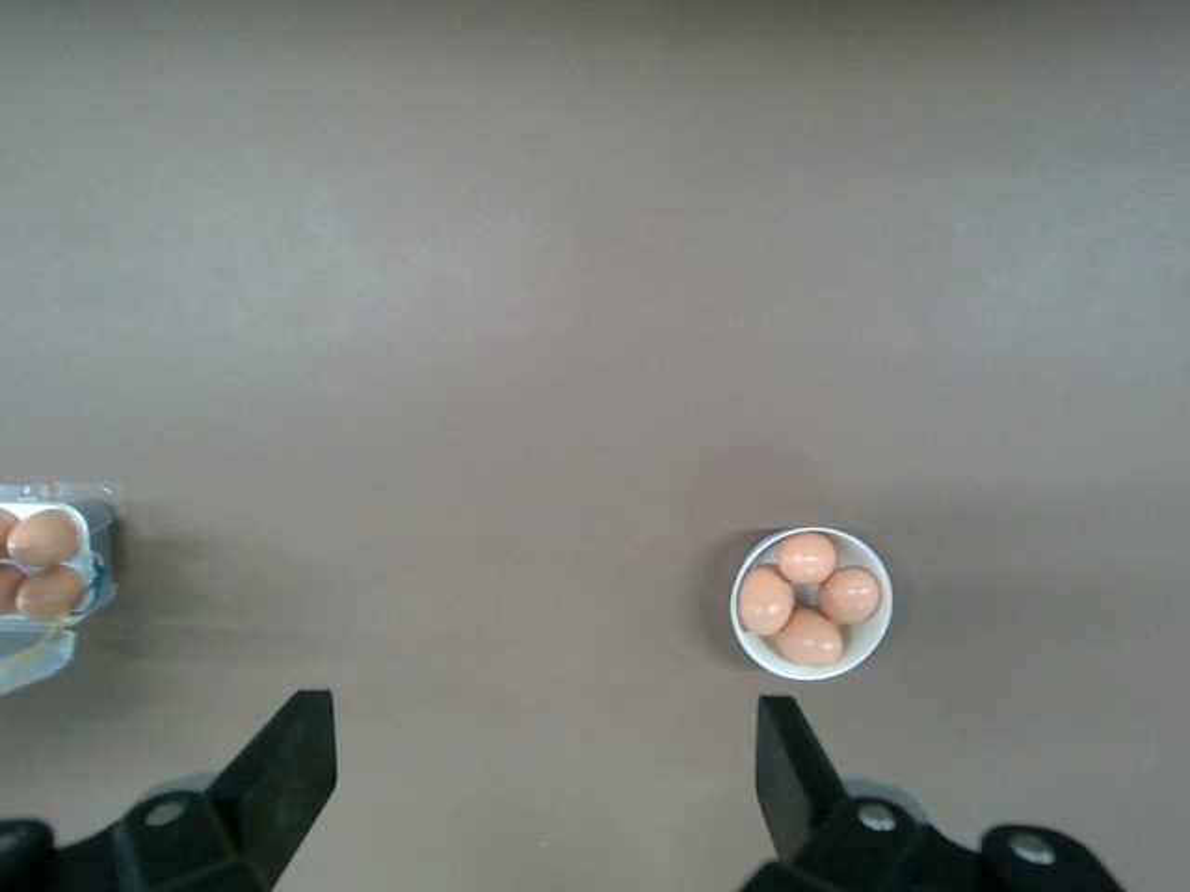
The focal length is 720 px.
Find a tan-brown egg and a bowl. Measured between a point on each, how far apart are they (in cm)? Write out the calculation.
Tan-brown egg: pixel (43, 539), depth ≈ 54.2 cm
Bowl: pixel (861, 640), depth ≈ 54.5 cm
Gap in the image plane ≈ 62.7 cm
Depth gap = 54.5 − 54.2 = 0.3 cm
Straight-line distance = √(gap in the image plane² + depth gap²) = √(62.7² + 0.3²) = 62.7 cm
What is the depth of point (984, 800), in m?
0.601
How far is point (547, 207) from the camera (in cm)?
54.7
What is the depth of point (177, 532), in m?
0.592
